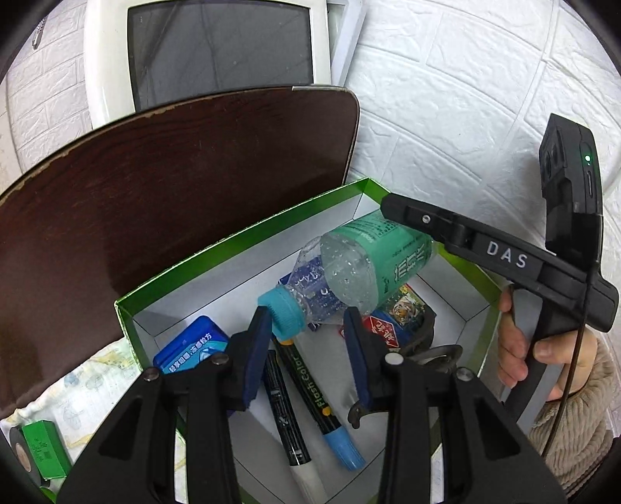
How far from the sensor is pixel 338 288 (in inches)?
5.12

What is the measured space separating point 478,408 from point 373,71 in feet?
0.890

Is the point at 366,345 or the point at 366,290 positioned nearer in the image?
the point at 366,345

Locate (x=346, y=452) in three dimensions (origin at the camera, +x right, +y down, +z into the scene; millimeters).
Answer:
(26, 146, 128)

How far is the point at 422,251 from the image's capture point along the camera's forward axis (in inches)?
6.19

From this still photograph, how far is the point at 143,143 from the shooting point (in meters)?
0.087

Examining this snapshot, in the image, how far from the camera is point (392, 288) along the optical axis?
0.468 ft

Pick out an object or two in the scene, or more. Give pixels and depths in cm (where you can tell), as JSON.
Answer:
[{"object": "green-rimmed white box", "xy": [241, 237], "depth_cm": 17.6}, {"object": "white monitor", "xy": [217, 50]}, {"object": "clear plastic bottle", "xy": [349, 268]}, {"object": "small green carton", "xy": [43, 450]}, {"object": "dark wooden board", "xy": [175, 182], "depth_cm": 11.7}, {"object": "blue tin", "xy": [190, 345], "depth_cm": 12.5}]

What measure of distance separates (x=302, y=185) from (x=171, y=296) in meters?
0.146

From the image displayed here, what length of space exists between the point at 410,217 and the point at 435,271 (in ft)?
0.476

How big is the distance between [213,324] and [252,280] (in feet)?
0.282

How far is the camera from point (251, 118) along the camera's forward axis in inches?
5.00

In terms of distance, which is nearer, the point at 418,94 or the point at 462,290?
the point at 418,94

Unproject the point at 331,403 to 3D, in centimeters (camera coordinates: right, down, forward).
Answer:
(1.6, 12.2, 16.6)

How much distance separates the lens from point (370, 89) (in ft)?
0.654

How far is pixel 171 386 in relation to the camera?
0.063 meters

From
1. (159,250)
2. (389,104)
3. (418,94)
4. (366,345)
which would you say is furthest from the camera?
(389,104)

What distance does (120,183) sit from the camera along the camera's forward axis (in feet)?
0.292
